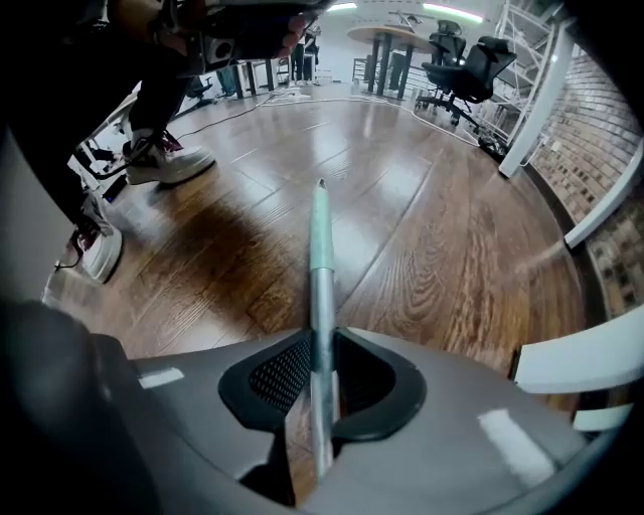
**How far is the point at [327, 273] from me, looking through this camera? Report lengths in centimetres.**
About 12.9 cm.

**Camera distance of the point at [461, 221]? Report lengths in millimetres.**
About 191 mm.

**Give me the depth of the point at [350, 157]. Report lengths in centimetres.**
Approximately 26.2 cm.

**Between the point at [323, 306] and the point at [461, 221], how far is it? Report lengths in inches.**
Close to 9.8 in.

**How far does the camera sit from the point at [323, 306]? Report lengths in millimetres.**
Estimated at 118 mm.

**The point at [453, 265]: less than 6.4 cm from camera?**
No.

